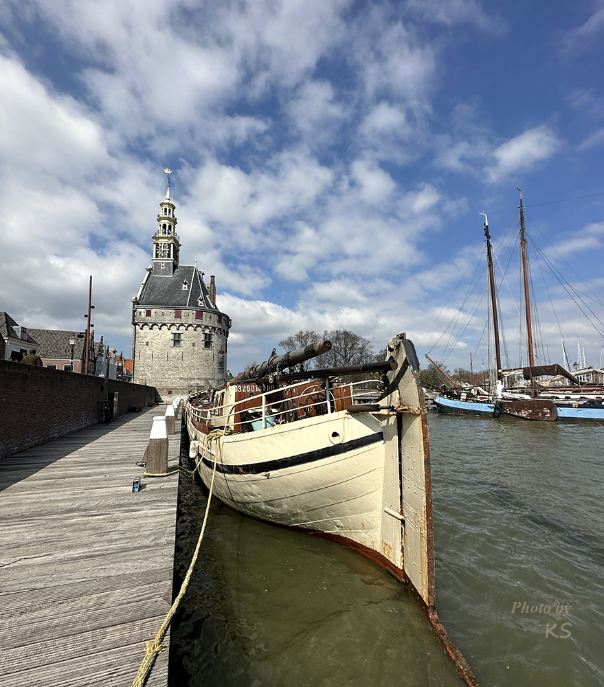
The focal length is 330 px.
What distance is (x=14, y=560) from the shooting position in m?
3.52

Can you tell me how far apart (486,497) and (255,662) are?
726 centimetres

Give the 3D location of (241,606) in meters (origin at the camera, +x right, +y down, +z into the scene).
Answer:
(-0.79, 3.42, 4.34)

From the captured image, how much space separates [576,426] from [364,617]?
1048 inches

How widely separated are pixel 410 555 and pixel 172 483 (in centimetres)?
420

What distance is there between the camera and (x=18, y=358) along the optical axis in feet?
90.0

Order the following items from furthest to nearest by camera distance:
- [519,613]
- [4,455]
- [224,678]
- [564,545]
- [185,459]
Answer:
1. [185,459]
2. [4,455]
3. [564,545]
4. [519,613]
5. [224,678]

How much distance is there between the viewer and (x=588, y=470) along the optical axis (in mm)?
11242

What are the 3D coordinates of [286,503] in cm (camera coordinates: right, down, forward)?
(-28, 280, 583)

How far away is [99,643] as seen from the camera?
2.50 m

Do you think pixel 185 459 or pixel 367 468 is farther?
pixel 185 459

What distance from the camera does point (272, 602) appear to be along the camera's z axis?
172 inches

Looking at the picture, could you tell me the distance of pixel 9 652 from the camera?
7.79ft

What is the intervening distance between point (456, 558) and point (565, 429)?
70.1 ft

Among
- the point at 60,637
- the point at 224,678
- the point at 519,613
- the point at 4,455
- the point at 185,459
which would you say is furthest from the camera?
the point at 185,459

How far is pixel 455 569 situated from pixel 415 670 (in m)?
2.30

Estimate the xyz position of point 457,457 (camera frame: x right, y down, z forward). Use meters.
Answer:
(6.27, 4.57, 13.38)

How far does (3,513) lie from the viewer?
4660 mm

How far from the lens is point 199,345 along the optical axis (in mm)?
42969

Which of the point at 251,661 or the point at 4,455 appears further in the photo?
the point at 4,455

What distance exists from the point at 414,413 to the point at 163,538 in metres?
3.48

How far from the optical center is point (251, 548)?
5.84 m

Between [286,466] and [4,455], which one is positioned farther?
[4,455]
